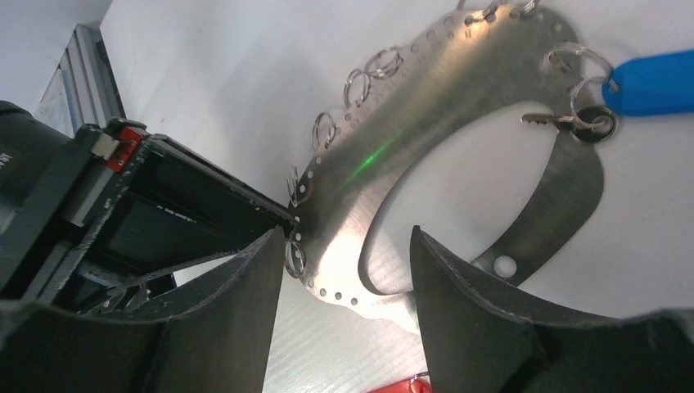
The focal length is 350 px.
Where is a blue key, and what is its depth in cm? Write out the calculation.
Location: (654, 79)
Edges: (646, 58), (652, 115)
Apparent span = √((652 − 646)² + (115 − 58)²) = 57 px
Actual span ≈ 2.0 cm
Distance = focal length × actual span / apparent span = 350 × 2.0 / 57 = 12.3 cm
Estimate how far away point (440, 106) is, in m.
0.169
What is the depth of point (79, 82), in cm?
45.3
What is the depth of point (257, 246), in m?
0.119
